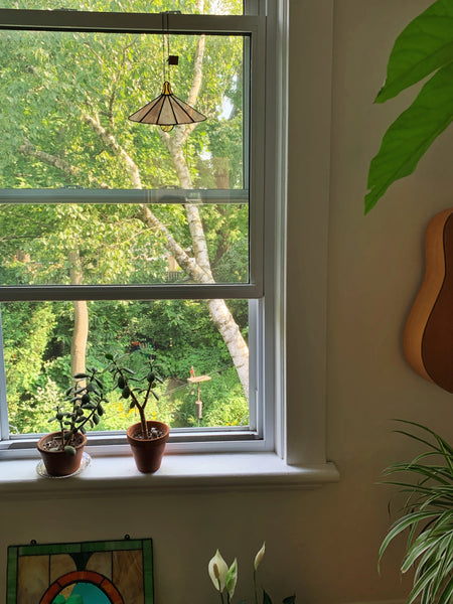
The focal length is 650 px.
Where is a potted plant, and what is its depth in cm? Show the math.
Location: (139, 398)
Edge pixels: (123, 356), (155, 471)
Size in the image = √((155 - 123)² + (471 - 356)²) = 119 px
Physical size ≈ 29.9 cm
Distance = focal length × physical size / size in the image = 650 × 29.9 / 119 = 163.3 cm
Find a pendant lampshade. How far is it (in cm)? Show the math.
Location: (167, 111)
Edge pixels: (129, 116), (205, 116)
Size in the image = 205 - 129 = 76 px
Physical size ≈ 18.9 cm
Distance = focal length × physical size / size in the image = 650 × 18.9 / 76 = 161.6 cm
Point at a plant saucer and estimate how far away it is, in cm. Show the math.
Location: (78, 471)
Edge pixels: (37, 472), (90, 462)
Size in the image = √((90 - 37)² + (472 - 462)²) = 54 px
Physical size ≈ 13.7 cm
Distance = focal length × physical size / size in the image = 650 × 13.7 / 54 = 164.9 cm
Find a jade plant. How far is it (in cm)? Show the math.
Location: (136, 388)
Edge pixels: (123, 355), (156, 437)
Size in the image = √((156 - 123)² + (437 - 355)²) = 88 px
Physical size ≈ 22.6 cm
Distance = focal length × physical size / size in the image = 650 × 22.6 / 88 = 166.9 cm
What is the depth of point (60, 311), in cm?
169.6
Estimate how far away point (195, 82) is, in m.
1.635
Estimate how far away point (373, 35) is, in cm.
153.5
